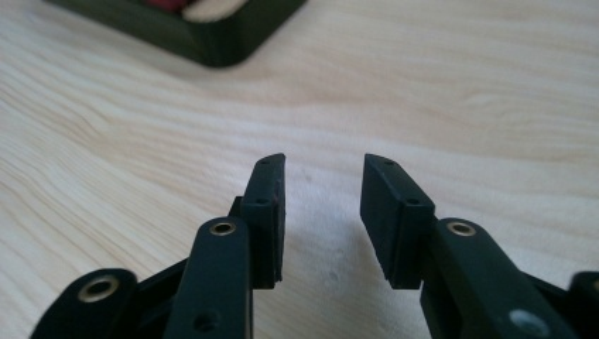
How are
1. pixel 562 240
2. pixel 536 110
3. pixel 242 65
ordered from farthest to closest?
pixel 242 65 → pixel 536 110 → pixel 562 240

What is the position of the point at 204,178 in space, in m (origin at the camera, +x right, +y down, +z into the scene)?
(-0.042, 0.004, 0.135)

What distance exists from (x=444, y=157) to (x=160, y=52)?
16.7 centimetres

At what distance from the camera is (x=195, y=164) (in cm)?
14.0

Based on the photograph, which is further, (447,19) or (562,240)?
(447,19)

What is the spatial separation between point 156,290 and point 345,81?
0.434 feet

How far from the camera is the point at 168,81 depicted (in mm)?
170

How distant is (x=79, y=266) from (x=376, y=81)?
15.6cm

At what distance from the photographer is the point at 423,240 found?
0.073 metres

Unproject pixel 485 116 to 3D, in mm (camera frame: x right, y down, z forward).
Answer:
(87, -25, 142)

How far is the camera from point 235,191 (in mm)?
131

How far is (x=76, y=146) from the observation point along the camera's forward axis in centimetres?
15.0

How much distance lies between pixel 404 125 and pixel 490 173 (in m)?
0.041

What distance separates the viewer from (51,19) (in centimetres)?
21.2

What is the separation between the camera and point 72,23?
207 millimetres

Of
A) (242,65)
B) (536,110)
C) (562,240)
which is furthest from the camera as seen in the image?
(242,65)

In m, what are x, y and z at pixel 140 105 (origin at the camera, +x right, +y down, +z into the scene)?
(-0.084, -0.034, 0.161)

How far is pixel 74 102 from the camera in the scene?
0.546 ft

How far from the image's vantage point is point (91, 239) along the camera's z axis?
12.4 centimetres

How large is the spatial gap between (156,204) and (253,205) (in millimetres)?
77

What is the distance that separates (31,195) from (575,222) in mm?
225

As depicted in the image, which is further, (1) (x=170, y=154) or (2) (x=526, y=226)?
(1) (x=170, y=154)
